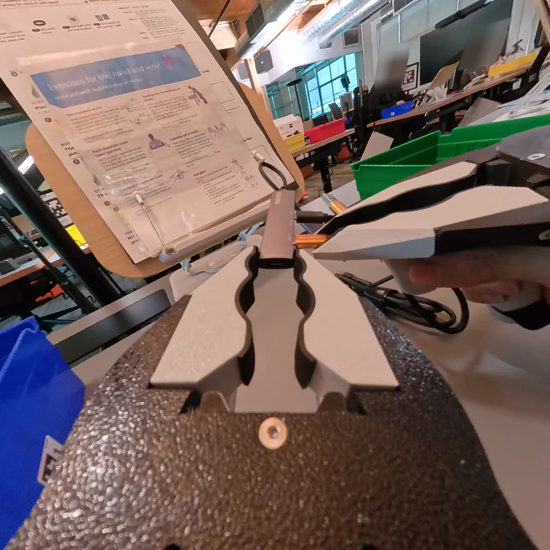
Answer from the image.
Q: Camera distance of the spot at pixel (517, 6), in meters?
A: roughly 4.06 metres
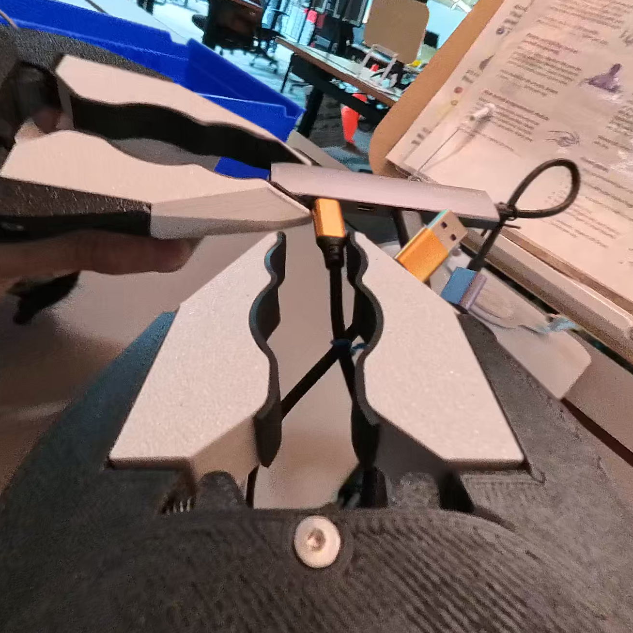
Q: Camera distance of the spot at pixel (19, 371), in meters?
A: roughly 0.19 metres
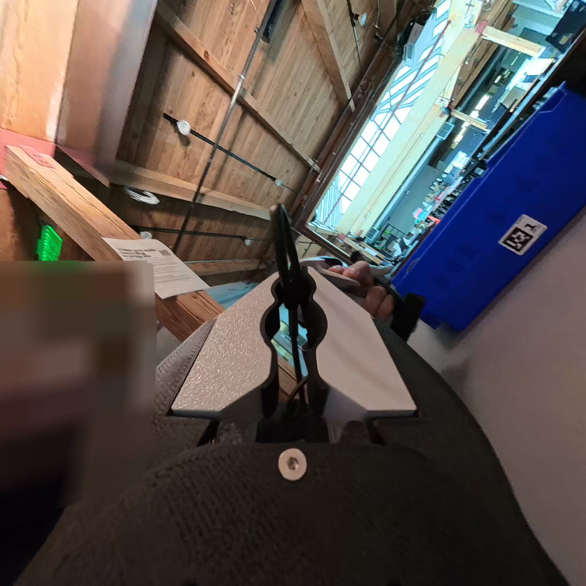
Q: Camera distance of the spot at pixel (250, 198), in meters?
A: roughly 4.41 metres
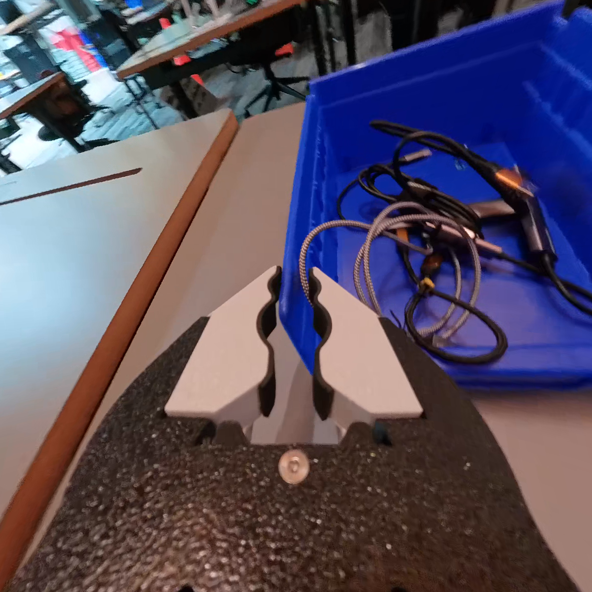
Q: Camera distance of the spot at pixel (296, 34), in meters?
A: roughly 1.30 metres
